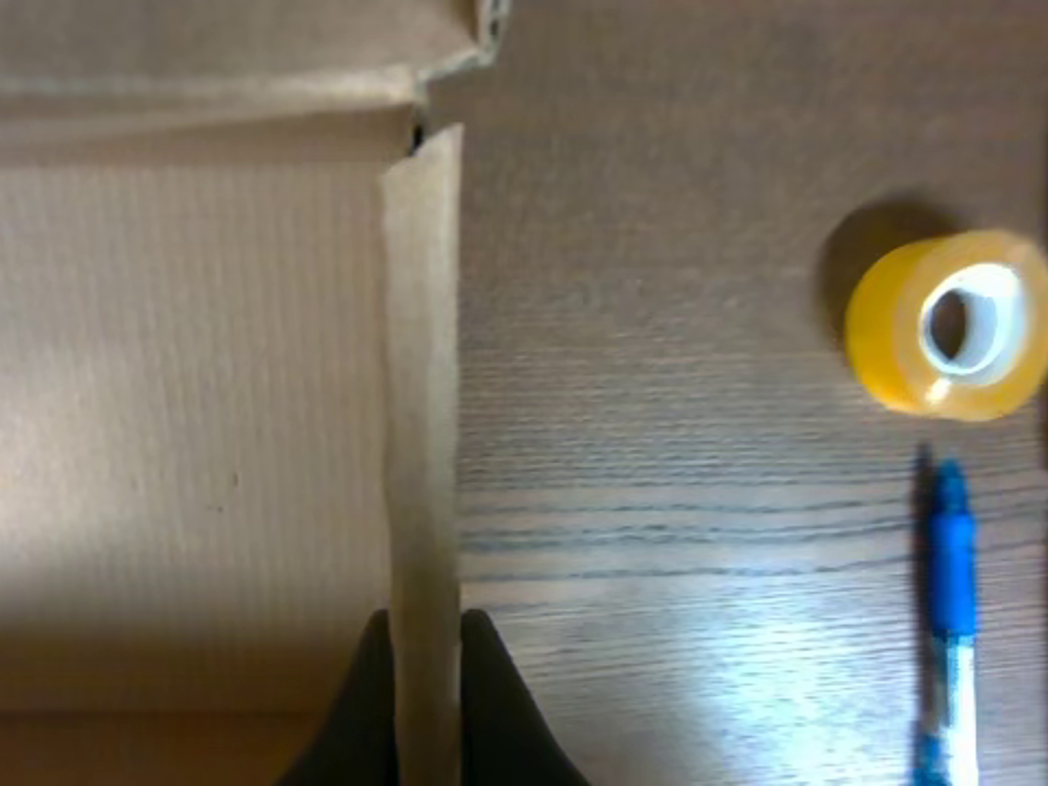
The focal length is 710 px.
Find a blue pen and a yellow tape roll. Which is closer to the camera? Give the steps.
Blue pen: pixel (950, 717), depth ≈ 22.8 cm
Yellow tape roll: pixel (990, 269), depth ≈ 20.4 cm
Compare the depths: 20.4 < 22.8
Answer: yellow tape roll
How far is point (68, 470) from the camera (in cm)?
17.7
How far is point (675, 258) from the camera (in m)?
0.209
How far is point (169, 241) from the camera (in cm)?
17.9
